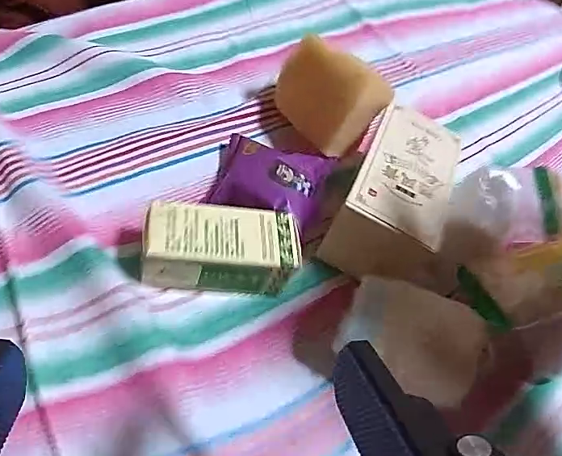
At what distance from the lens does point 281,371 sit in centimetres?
22.5

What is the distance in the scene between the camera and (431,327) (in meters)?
0.21

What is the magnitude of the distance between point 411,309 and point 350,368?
0.12 meters

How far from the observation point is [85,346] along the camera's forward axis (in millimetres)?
200

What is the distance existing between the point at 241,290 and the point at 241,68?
0.572ft

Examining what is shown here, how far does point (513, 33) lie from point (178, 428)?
20.82 inches

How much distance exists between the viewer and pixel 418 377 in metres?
0.20

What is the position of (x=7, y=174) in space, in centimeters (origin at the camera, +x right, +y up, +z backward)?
(-13.9, 2.7, -22.6)

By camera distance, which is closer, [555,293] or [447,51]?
[555,293]

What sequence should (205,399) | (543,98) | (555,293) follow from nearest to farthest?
(205,399), (555,293), (543,98)

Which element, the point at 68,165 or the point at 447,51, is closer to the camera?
the point at 68,165

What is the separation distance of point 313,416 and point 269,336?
4.4 cm

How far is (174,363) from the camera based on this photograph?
0.20 m

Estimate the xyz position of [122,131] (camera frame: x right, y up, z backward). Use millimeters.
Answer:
(-92, 57, -278)

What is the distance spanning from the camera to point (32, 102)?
274 mm

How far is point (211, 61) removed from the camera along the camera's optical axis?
1.094ft

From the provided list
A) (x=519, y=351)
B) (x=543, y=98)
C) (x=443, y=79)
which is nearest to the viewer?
(x=519, y=351)

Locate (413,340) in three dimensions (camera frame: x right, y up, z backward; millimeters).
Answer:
(58, -48, -207)

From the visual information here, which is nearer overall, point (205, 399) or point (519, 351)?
point (205, 399)

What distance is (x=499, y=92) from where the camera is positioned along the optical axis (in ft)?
1.35

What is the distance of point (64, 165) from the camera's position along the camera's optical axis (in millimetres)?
255

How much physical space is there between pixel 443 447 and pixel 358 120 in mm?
214

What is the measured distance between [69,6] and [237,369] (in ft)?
1.54
